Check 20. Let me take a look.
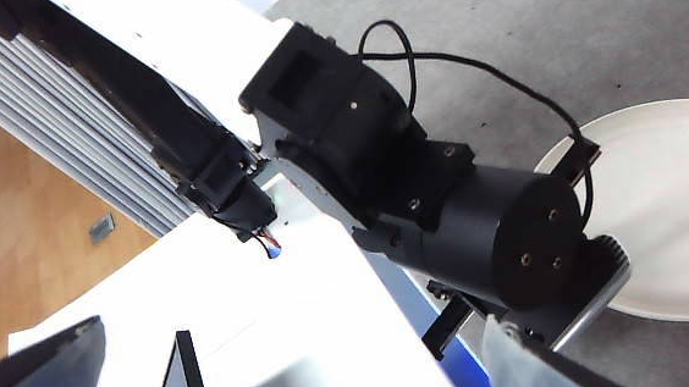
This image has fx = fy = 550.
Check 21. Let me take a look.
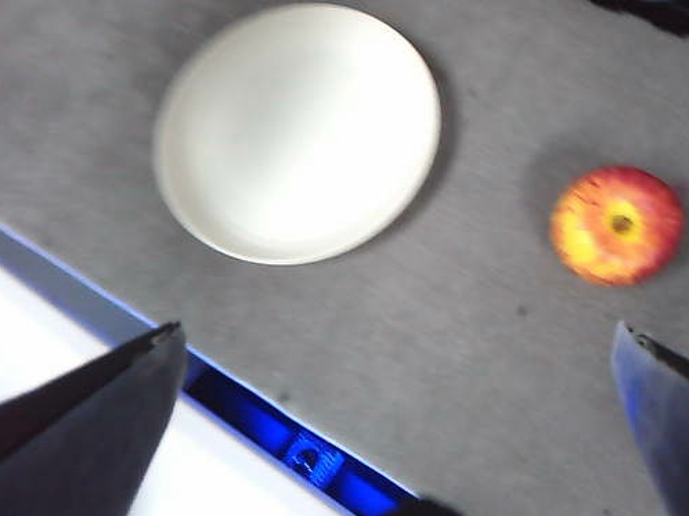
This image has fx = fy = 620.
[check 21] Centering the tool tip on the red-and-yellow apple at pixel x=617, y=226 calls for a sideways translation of 11.5 centimeters right.
